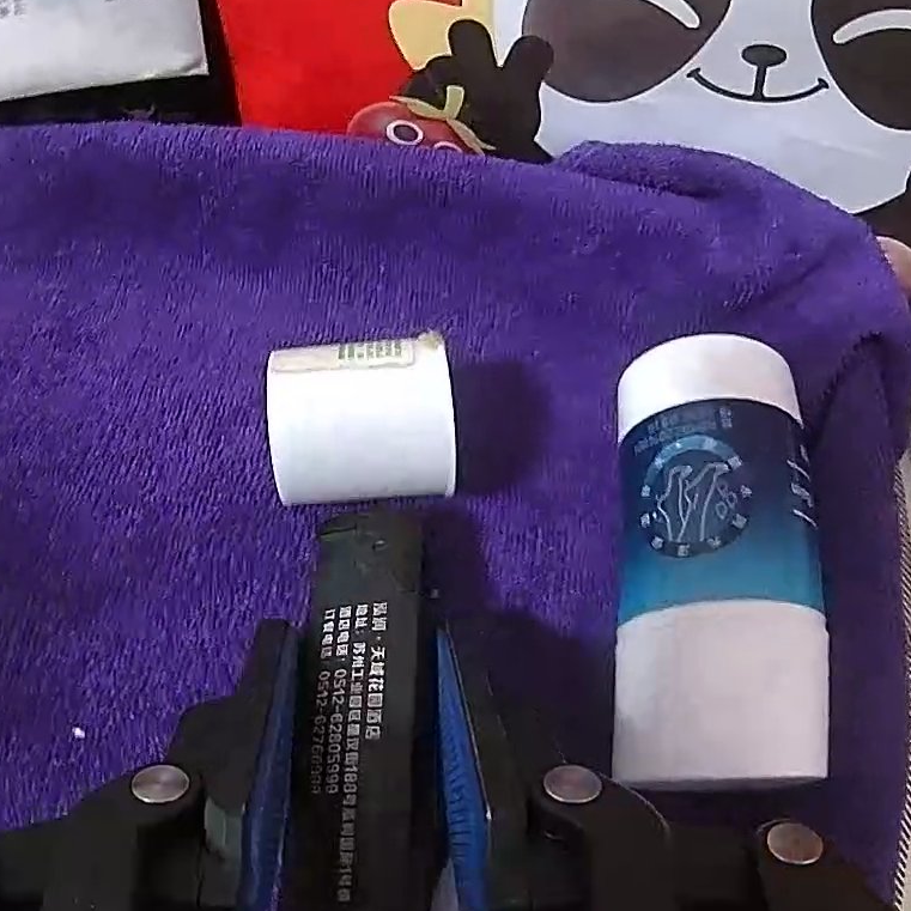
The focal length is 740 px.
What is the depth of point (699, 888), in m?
0.065
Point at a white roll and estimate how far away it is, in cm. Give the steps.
Pixel: (362, 427)
Endpoints: (268, 426), (455, 413)
Size in pixels = √((455 − 268)² + (426 − 413)²) = 187 px
Physical size ≈ 3.2 cm
Distance = focal length × physical size ÷ size in pixels = 740 × 3.2 ÷ 187 = 12.7 cm
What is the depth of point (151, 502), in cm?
14.5
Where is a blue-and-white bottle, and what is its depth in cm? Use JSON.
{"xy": [722, 564], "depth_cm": 9.8}
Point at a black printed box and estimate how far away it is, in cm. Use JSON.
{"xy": [356, 720], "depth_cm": 10.9}
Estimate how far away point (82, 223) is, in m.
0.163
